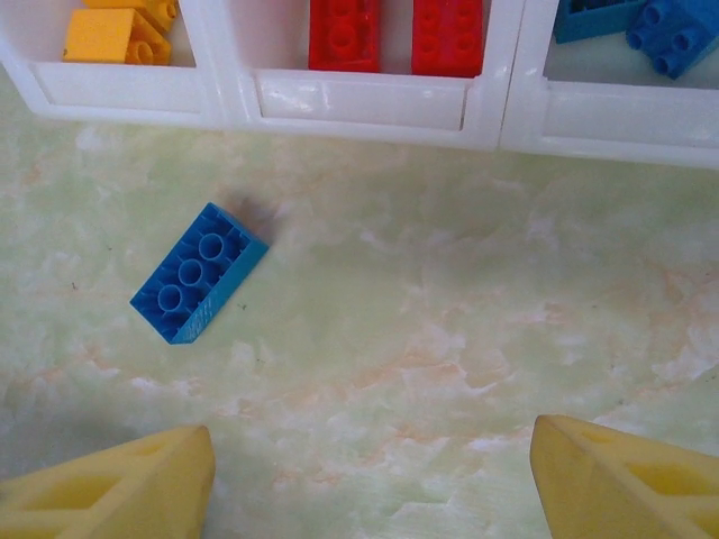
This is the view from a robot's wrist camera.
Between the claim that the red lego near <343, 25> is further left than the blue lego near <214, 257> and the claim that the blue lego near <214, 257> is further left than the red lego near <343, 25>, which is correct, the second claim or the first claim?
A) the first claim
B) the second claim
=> B
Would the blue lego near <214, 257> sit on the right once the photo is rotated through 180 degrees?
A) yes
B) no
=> A
